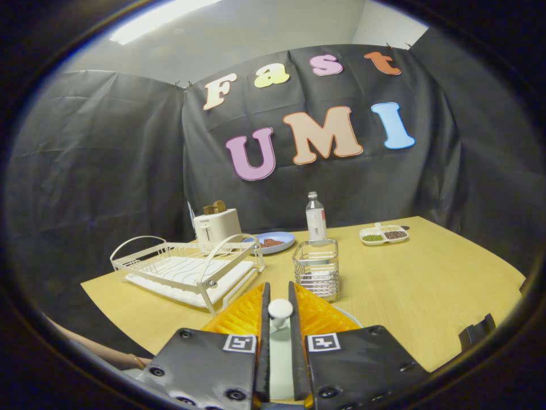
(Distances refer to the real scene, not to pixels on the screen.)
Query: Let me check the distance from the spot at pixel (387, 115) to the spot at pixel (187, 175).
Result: roughly 121.1 centimeters
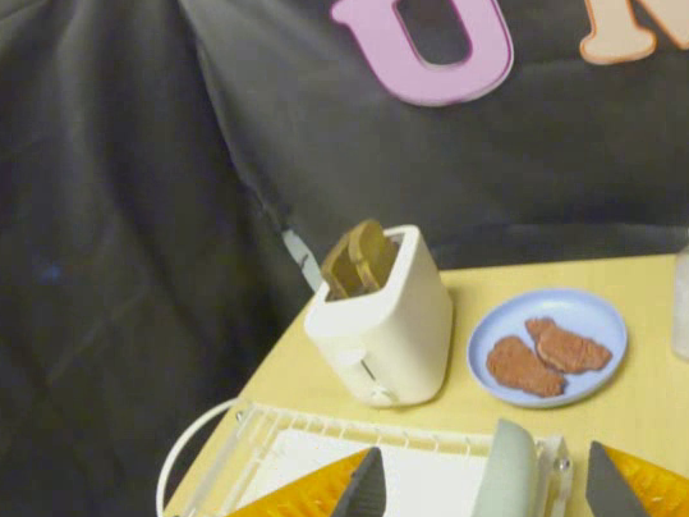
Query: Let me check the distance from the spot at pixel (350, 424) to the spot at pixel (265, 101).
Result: roughly 69.0 centimeters
